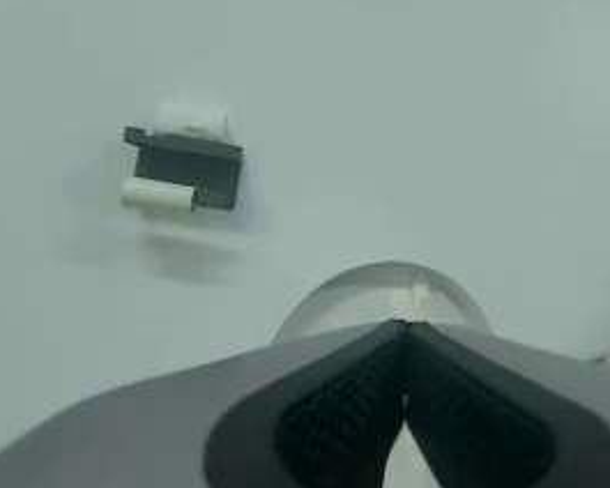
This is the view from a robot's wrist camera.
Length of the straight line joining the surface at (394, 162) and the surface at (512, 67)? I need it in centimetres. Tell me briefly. Around 39.4 centimeters, point to point.
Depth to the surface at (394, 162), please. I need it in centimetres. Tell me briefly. 62.0 centimeters or so.
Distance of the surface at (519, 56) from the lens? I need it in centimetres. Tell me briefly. It's 63.2 centimeters away.
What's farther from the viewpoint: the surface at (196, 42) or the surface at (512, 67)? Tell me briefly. The farther one is the surface at (512, 67).
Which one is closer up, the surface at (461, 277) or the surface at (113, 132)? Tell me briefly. The closer one is the surface at (113, 132).
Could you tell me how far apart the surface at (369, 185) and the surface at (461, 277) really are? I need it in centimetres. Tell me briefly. Close to 27.7 centimeters.
